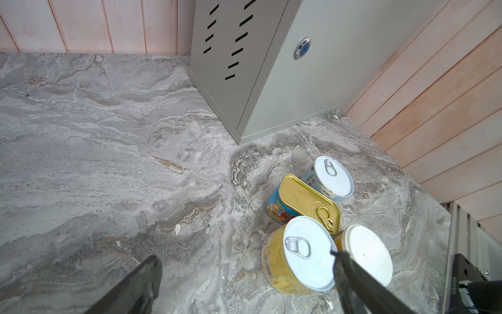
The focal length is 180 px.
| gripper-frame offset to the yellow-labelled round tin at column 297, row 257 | right 5.9 cm; down 8.9 cm; forward 6.8 cm |
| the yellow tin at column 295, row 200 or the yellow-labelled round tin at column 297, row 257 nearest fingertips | the yellow-labelled round tin |
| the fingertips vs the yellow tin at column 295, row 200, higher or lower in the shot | lower |
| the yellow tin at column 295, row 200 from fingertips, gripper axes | right 7.4 cm; down 7.2 cm; forward 14.2 cm |
